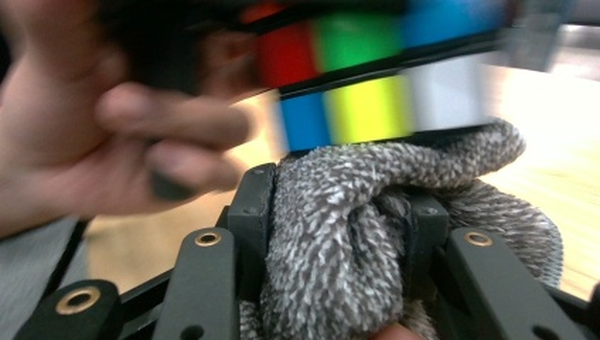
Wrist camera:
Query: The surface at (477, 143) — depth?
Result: Around 9.3 centimetres.
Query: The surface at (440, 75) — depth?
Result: Around 6.9 centimetres.
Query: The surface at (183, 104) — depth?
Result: Around 11.5 centimetres.
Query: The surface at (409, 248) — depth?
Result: Around 7.5 centimetres.
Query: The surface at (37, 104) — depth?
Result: Around 10.9 centimetres.
